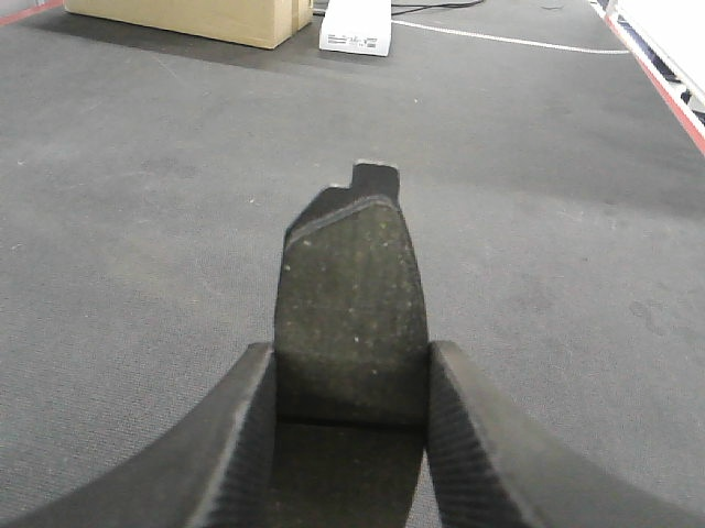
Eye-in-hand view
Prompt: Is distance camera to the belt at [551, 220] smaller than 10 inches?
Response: No

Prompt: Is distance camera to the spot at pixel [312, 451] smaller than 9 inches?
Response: Yes

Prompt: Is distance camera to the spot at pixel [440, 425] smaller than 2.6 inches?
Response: No

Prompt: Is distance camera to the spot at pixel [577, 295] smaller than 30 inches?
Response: Yes

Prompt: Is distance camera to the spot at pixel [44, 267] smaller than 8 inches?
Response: No

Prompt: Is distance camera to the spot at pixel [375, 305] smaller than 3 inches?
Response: No

